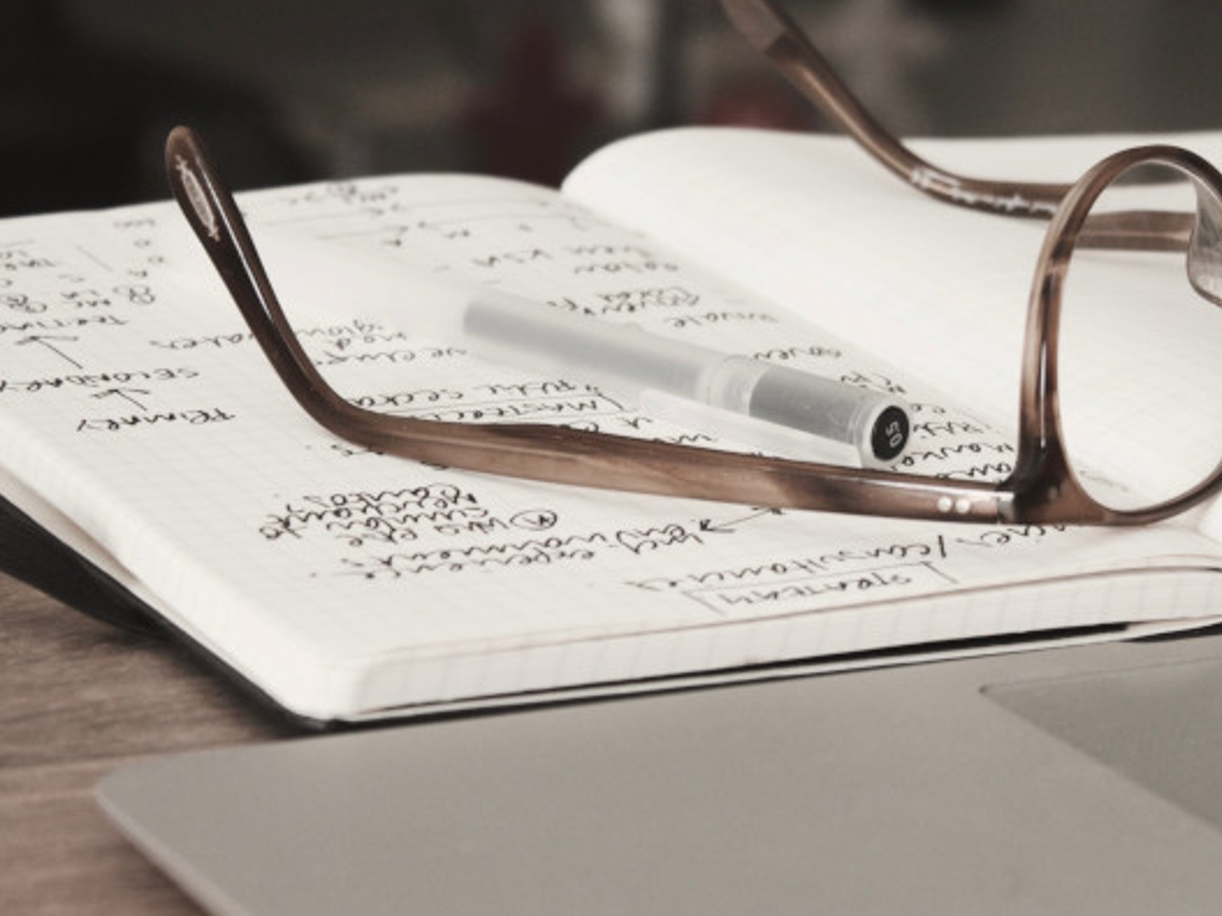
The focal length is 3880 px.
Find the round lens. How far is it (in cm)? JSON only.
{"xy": [1155, 339], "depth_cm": 57.9}
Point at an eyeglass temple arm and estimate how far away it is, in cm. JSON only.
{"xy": [536, 441], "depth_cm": 52.2}
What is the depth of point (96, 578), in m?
0.509
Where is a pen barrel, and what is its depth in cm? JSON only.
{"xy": [590, 349], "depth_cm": 56.5}
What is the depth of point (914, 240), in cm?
62.7
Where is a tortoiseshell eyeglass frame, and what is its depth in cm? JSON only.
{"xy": [1039, 358], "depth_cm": 52.0}
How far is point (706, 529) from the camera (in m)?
0.515
